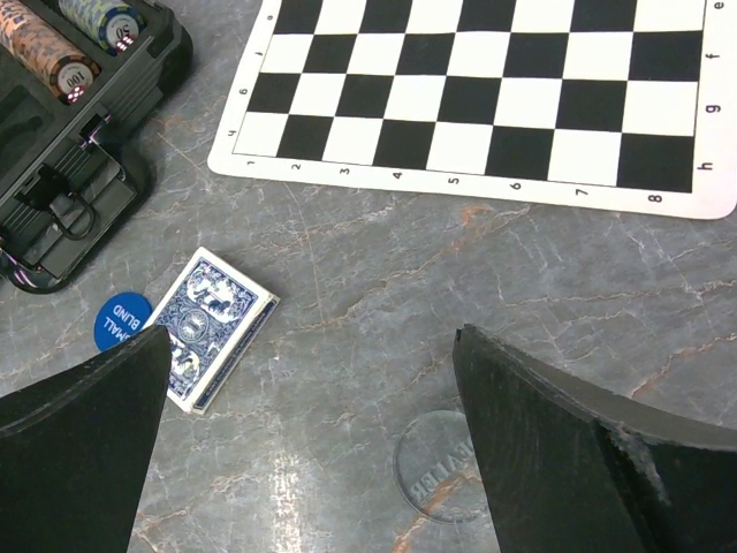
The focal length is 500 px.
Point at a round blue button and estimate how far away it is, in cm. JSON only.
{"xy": [119, 319], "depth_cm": 35.9}
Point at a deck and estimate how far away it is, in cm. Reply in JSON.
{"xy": [211, 328], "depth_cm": 31.7}
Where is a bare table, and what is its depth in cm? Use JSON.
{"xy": [545, 288], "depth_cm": 28.2}
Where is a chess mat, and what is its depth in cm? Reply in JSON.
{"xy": [487, 104], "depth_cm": 32.7}
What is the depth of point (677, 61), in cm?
29.8
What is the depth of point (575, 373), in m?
0.264
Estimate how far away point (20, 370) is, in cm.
37.8
